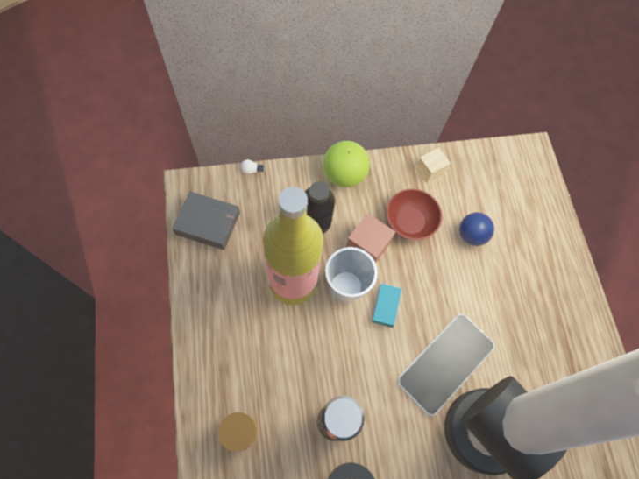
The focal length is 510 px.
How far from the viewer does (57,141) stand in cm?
169.7

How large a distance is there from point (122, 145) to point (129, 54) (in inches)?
14.80

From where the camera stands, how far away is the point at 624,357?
444 millimetres

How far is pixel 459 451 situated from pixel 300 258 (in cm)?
35.8

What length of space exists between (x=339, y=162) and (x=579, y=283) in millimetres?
448

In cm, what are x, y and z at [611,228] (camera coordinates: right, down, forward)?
(96.9, -3.8, 167.7)

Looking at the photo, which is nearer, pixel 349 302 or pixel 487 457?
pixel 487 457

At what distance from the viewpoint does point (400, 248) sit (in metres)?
0.851

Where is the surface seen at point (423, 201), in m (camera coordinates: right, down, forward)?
(0.178, -0.064, 0.868)

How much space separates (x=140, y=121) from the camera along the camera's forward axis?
174.0cm

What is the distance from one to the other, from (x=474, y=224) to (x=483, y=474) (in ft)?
1.219

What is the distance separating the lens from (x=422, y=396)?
75.6 centimetres

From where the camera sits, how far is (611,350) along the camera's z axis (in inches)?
31.62

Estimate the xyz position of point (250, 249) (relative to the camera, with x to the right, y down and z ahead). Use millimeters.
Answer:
(-113, 16, 838)

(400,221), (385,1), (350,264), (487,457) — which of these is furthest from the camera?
(385,1)

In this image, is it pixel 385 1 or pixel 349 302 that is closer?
pixel 349 302

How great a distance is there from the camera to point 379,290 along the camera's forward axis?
817 millimetres

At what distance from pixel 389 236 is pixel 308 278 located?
17.1cm

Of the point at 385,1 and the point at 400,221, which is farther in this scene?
the point at 385,1

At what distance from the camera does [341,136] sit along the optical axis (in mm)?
1473

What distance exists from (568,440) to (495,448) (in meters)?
0.119

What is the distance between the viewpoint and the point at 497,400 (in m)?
0.612

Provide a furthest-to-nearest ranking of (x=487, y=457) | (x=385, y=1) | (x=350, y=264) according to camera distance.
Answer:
(x=385, y=1) → (x=350, y=264) → (x=487, y=457)
